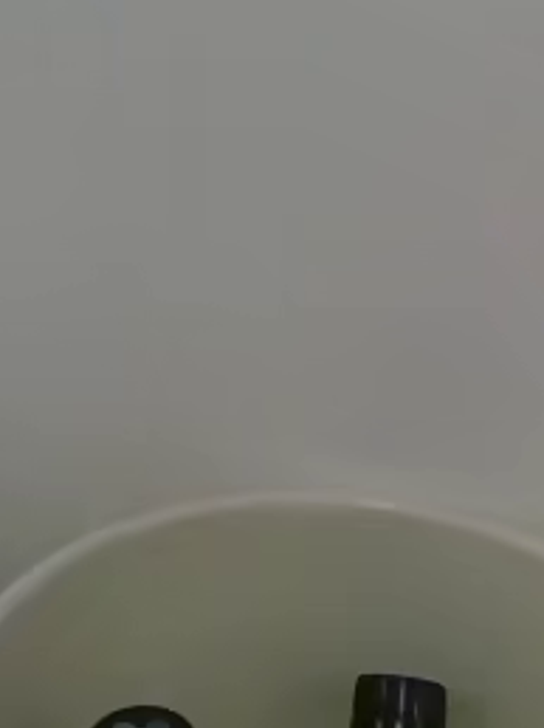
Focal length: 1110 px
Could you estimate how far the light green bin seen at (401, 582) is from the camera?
About 36.3 centimeters.
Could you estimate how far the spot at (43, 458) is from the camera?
About 38.6 centimeters.
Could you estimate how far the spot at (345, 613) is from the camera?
About 36.7 centimeters.
